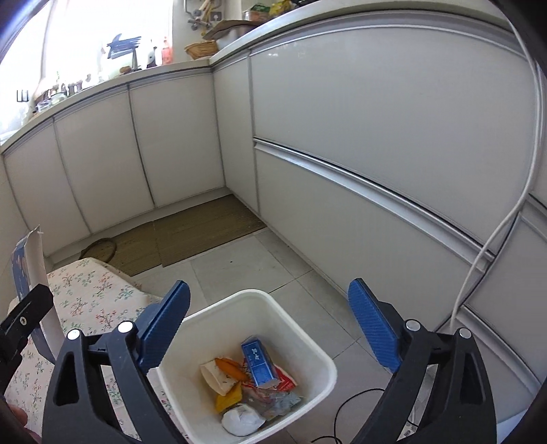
**Give me the range from the camera to the small blue carton seen at (x=257, y=364).
A. 53.6 cm B. 36.7 cm C. 25.1 cm D. 78.4 cm**
B. 36.7 cm

**Along the viewing direction, how far away is the spot at pixel (x=297, y=276)?
A. 34.0 cm B. 16.0 cm C. 7.6 cm D. 71.8 cm**
D. 71.8 cm

**The brown mat seen at (x=191, y=232) is further than the paper cup seen at (x=213, y=374) by how much?
A. 482.6 cm B. 58.4 cm C. 118.0 cm D. 238.7 cm**
B. 58.4 cm

**Which has the lower depth value, the spot at pixel (x=403, y=263) or the spot at pixel (x=226, y=108)?
A. the spot at pixel (x=403, y=263) B. the spot at pixel (x=226, y=108)**
A. the spot at pixel (x=403, y=263)

**Tell me how far into the scene the spot at pixel (x=350, y=348) sits, measured from the camera.
A. 23.0 cm B. 48.3 cm**
B. 48.3 cm

**Please report the distance between the lens and the spot at pixel (x=270, y=129).
A. 27.8 cm B. 58.2 cm**
B. 58.2 cm

**please estimate depth for the spot at pixel (x=297, y=90)
A. 42.3 cm B. 29.2 cm**
A. 42.3 cm

**camera to the spot at pixel (x=308, y=288) distance pls
A. 66.9 cm B. 139.6 cm**
A. 66.9 cm

